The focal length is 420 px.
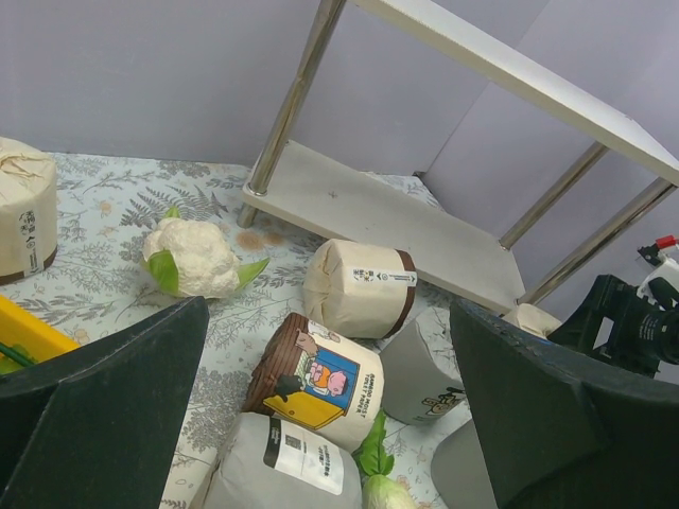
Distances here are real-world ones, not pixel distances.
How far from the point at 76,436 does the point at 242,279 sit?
43.8 centimetres

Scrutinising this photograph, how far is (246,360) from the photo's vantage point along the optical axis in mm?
474

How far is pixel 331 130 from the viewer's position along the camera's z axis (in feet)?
2.627

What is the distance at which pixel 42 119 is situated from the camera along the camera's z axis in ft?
1.787

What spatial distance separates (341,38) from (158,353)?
2.228 ft

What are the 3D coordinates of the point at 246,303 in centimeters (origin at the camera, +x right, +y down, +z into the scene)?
(-10.7, 5.7, 52.7)

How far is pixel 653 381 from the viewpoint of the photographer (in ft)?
0.258

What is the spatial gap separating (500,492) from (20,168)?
0.451 metres

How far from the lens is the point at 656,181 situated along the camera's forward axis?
0.518 meters

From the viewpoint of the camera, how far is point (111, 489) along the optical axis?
8.8 centimetres

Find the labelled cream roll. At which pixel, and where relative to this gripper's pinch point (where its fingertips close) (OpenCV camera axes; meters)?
(318, 382), offset (-0.010, 0.093, 0.224)

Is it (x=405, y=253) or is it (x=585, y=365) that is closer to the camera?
(x=585, y=365)

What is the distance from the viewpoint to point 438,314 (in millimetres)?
469

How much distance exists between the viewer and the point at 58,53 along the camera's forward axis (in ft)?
1.645

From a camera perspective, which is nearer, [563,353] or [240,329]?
[563,353]

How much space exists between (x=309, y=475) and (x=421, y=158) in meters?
0.821

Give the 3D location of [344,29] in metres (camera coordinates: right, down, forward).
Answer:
(0.021, -0.367, 0.661)

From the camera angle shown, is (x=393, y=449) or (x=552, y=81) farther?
(x=552, y=81)
